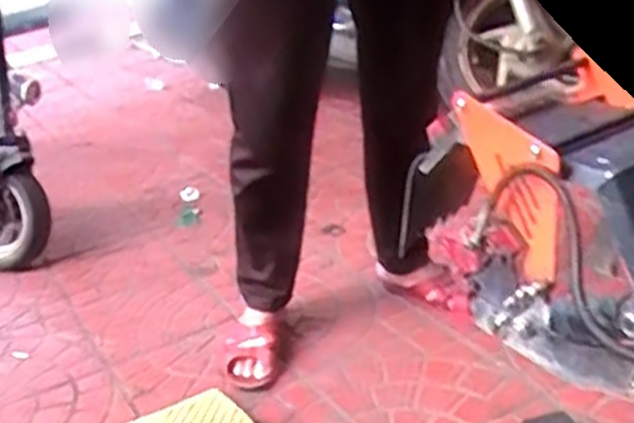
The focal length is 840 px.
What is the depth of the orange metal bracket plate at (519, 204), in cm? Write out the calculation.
Opposite edges: (464, 92), (550, 281)
True span ≈ 15.7 cm
Span in pixels = √((550 - 464)² + (281 - 92)²) = 208 px
Depth = focal length · true span / span in pixels = 840 · 15.7 / 208 = 63.4 cm
